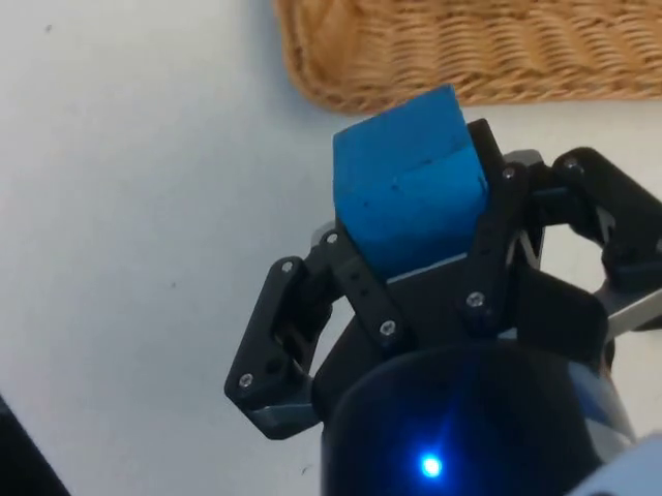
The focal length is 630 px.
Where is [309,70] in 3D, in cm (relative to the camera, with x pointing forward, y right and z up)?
(31.6, -1.2, 9.5)

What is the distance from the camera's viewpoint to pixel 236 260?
450 millimetres

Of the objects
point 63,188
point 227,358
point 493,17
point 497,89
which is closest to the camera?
point 497,89

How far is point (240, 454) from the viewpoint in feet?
1.84

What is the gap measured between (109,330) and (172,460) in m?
0.15

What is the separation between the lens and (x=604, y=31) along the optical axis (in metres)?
0.34

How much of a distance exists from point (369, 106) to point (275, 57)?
3.11 inches

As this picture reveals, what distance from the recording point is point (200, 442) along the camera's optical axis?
553 mm

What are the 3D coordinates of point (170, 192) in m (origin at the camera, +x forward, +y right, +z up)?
(0.420, -0.109, 0.044)

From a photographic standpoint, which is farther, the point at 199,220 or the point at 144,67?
the point at 199,220

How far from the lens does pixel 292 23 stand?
303mm

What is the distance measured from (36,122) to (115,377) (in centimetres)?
21.6

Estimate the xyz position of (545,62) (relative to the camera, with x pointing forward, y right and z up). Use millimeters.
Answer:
(330, 110, 102)

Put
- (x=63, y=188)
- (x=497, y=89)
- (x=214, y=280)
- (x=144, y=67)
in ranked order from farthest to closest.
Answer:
(x=214, y=280), (x=63, y=188), (x=144, y=67), (x=497, y=89)

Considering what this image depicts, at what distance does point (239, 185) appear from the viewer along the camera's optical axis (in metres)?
0.42

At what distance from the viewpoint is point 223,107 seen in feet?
1.27

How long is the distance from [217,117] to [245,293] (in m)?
0.14

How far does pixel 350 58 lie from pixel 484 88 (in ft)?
0.24

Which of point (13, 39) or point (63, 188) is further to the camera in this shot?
point (63, 188)

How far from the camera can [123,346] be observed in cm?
49.4

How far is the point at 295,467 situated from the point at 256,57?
36.7 centimetres

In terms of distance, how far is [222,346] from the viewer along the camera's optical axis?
49.3 cm

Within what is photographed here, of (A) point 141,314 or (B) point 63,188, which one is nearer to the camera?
(B) point 63,188
